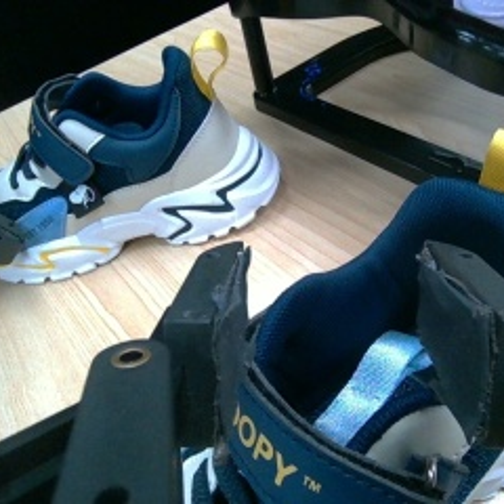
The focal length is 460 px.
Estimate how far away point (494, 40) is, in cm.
19.0
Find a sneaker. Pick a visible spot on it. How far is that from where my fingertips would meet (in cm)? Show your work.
Where the fingertips would meet: pixel (331, 278), depth ≈ 11.2 cm
Sneaker: pixel (139, 162), depth ≈ 24.7 cm
Forward = object depth - fingertip depth = 24.7 - 11.2 = 13.5 cm
Right of the fingertips ≈ -9.3 cm
Down from the fingertips ≈ -5.5 cm
Total distance = √(forward² + right² + down²) = √(13.5² + (-9.3)² + (-5.5)²) = 17.3 cm
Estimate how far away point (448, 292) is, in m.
0.084
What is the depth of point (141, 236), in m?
0.289
